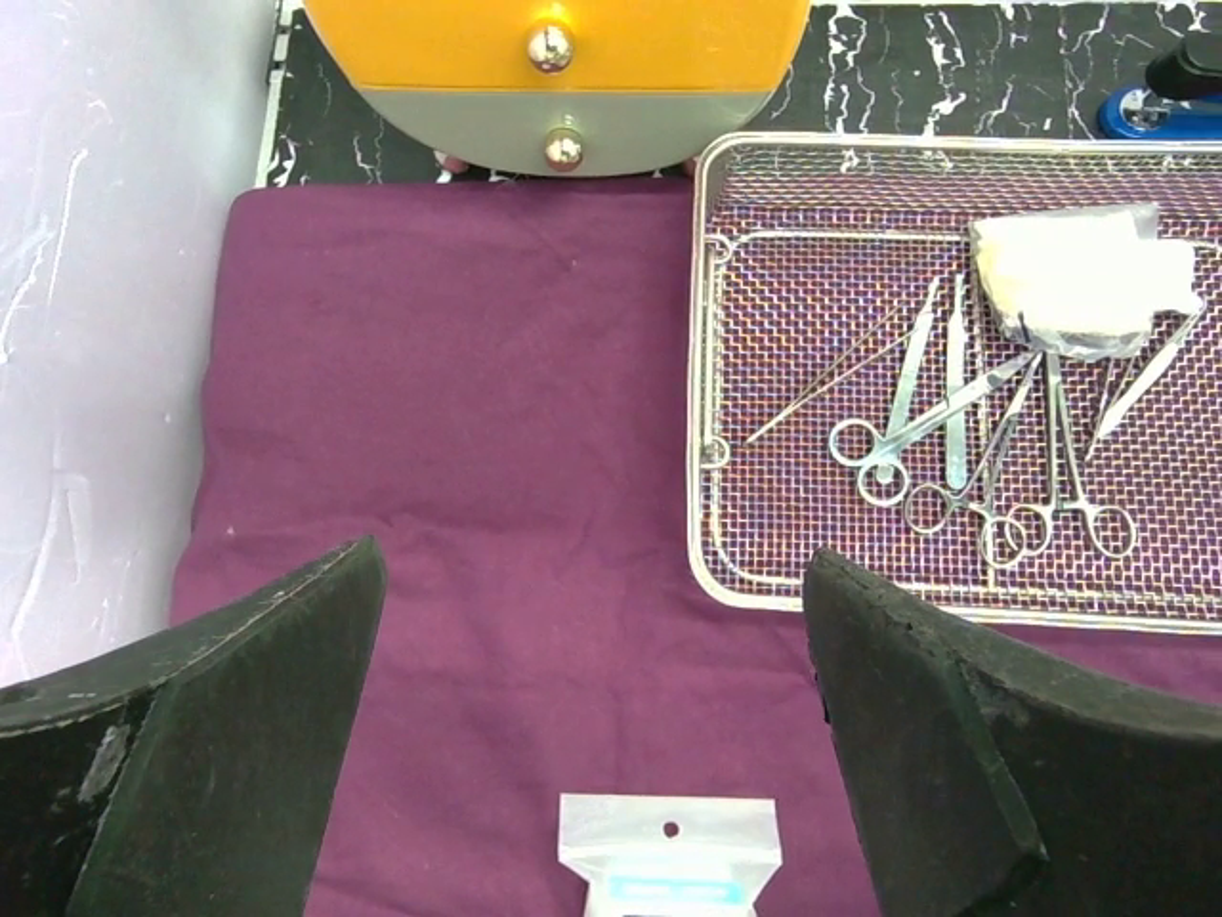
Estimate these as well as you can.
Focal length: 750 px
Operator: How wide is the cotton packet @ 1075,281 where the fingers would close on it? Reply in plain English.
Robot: The real-world width of the cotton packet @ 1075,281 is close to 12.0 cm.
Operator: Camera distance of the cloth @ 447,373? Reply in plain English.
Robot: The photo places the cloth @ 447,373 at a depth of 44.8 cm.
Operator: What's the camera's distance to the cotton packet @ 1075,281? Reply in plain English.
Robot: The photo places the cotton packet @ 1075,281 at a depth of 40.2 cm.
